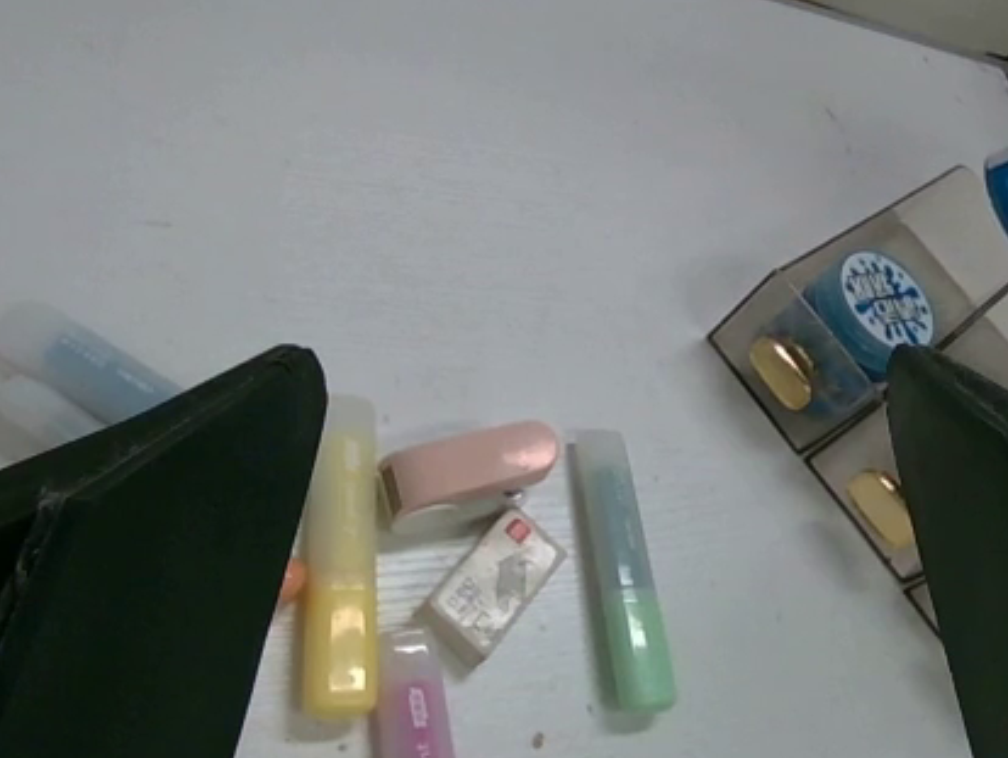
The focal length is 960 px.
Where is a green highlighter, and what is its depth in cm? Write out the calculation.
Pixel: (602, 476)
Edges: (599, 431), (647, 712)
Size in pixels = sqrt((647 - 599)^2 + (712 - 431)^2) = 285 px
Physical size ≈ 11.8 cm
Depth = focal length * physical size / size in pixels = 960 * 11.8 / 285 = 39.7 cm
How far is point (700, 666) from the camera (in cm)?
39.4
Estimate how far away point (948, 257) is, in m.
0.537
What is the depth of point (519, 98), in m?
0.543
